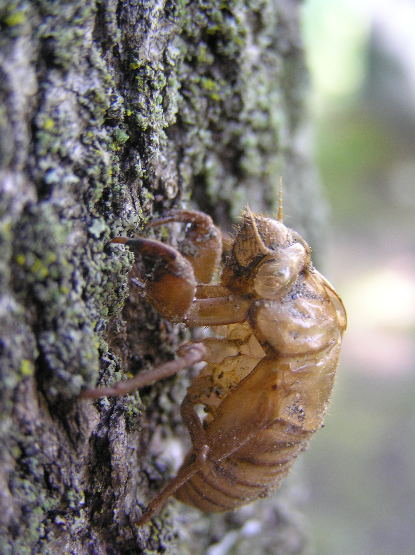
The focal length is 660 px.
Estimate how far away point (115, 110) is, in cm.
5.0
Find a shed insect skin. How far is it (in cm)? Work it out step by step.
Position in the image: (246, 358)
Endpoints: (241, 216), (241, 504)
Apparent size = 504 - 216 = 288 px
True size: about 2.5 cm
Depth = focal length * true size / apparent size = 660 * 2.5 / 288 = 5.7 cm
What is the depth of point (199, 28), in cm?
5.8
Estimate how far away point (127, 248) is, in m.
0.052
